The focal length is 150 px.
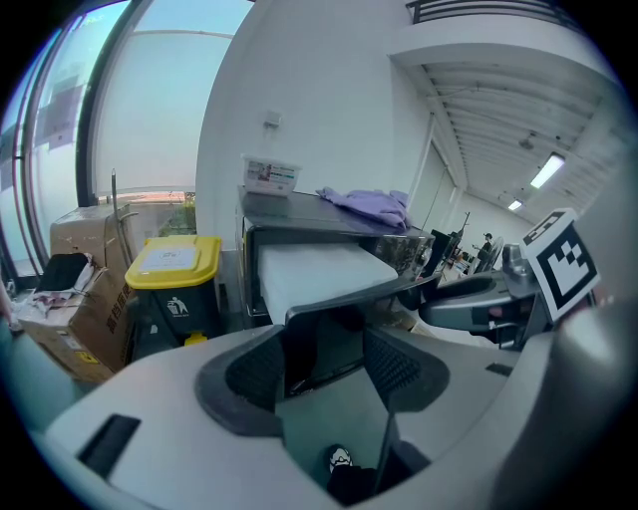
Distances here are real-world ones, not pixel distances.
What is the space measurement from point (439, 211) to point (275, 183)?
4566 millimetres

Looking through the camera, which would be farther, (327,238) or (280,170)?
(280,170)

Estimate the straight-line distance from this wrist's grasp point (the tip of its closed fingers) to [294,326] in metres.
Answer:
0.036

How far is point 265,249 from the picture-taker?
0.574 ft

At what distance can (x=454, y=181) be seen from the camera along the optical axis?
3202 mm

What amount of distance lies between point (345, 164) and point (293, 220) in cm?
110.8

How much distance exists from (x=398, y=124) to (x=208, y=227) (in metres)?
1.886

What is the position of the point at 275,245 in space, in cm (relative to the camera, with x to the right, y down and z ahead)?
(-5.8, -0.9, 18.6)

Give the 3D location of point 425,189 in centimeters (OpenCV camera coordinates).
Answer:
(196.8, -119.5, 238.5)

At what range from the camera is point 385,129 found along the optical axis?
1.098 m

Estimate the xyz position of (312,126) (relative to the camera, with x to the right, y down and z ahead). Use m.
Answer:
(-0.056, -0.819, 0.795)

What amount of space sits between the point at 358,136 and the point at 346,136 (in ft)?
0.427

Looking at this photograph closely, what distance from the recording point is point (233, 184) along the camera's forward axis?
0.725m

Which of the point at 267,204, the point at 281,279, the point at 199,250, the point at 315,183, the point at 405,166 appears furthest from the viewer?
the point at 405,166

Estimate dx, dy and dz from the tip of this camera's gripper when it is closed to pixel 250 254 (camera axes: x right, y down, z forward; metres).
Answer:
(-0.092, -0.051, 0.059)

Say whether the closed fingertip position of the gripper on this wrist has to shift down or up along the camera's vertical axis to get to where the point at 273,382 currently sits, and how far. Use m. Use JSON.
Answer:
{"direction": "down", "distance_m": 0.025}

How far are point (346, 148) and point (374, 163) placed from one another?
14.67 inches

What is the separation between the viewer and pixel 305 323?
8.6cm

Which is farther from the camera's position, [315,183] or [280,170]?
[315,183]

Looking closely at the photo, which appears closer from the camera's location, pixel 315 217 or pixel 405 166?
pixel 315 217

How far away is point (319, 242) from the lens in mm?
224

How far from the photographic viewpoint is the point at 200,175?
23.66 inches

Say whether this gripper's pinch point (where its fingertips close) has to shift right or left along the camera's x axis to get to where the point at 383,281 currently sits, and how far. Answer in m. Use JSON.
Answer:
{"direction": "right", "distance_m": 0.054}

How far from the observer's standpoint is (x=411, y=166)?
1583 mm

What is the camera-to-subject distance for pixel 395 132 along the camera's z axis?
46.38 inches

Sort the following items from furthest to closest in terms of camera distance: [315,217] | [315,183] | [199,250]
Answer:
[315,183] → [199,250] → [315,217]

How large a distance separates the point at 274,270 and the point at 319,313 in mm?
58
